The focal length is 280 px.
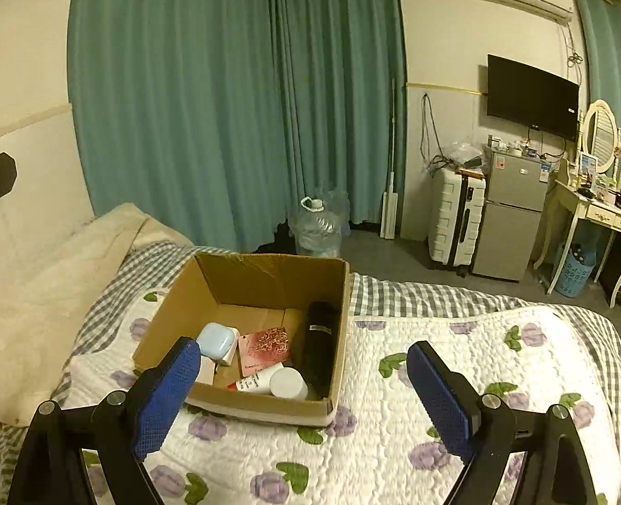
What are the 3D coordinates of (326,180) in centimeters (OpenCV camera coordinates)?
(12.6, -56.9, 217.0)

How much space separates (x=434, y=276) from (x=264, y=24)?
211.7 centimetres

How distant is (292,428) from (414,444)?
0.144m

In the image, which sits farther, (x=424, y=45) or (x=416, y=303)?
(x=424, y=45)

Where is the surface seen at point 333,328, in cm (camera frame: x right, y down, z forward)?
(3.0, 9.8, 35.4)

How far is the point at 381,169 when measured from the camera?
78.28 inches

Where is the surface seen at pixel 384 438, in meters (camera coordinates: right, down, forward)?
(0.085, 0.208, 0.257)

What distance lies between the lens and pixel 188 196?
1284 mm

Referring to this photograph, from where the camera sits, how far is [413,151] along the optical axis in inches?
70.30

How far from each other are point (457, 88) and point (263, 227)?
1696mm

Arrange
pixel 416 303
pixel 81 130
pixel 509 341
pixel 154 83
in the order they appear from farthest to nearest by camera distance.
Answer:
pixel 154 83 > pixel 81 130 > pixel 416 303 > pixel 509 341

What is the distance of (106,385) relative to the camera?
0.862 ft

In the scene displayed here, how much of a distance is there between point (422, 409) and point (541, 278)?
1967mm

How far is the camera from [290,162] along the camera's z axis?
2144 mm

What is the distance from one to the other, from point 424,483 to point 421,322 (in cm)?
23.4

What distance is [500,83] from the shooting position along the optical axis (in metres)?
1.228

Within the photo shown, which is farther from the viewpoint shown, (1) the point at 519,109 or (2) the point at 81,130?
(1) the point at 519,109

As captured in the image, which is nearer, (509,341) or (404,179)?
(509,341)

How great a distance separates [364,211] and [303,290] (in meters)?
1.885

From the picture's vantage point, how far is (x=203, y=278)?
1.299ft

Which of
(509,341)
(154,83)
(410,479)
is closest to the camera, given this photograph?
(410,479)

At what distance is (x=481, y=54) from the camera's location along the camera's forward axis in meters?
1.238

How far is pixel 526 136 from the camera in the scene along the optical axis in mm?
1346
